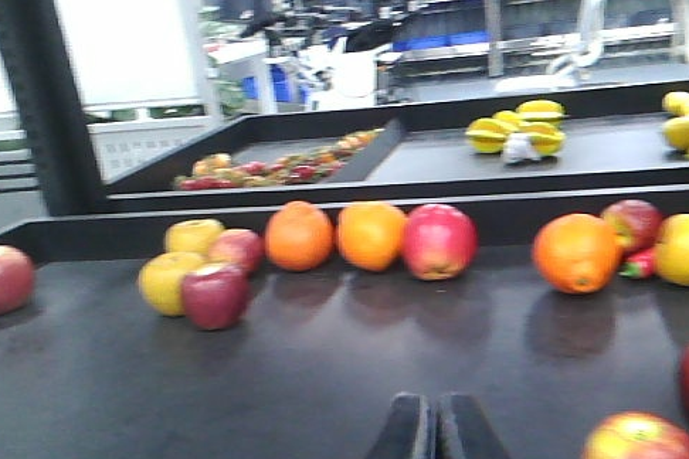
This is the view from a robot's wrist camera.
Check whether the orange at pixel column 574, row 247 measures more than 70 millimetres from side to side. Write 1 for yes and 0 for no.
1

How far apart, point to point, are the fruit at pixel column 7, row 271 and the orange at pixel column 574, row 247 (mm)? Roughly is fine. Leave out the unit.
732

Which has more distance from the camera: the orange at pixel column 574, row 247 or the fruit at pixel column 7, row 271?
fruit

